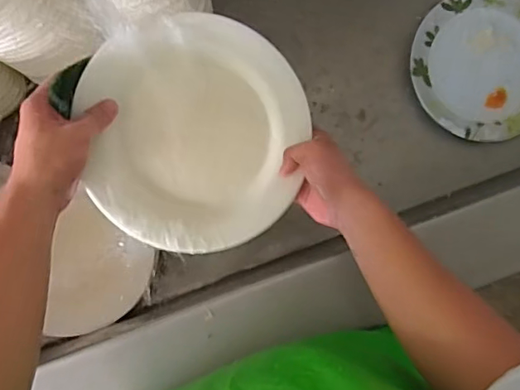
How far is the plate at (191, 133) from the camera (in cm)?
52.9
